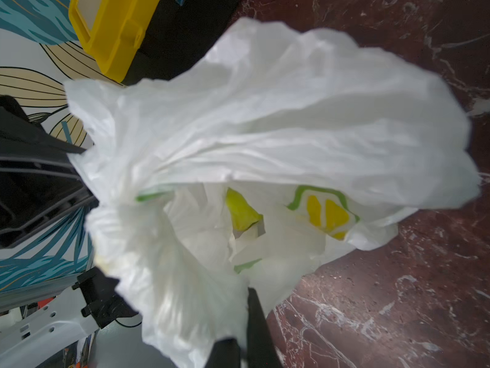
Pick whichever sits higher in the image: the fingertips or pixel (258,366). The fingertips.
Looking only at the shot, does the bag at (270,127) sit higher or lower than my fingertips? Higher.
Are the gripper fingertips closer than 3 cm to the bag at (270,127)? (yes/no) No.
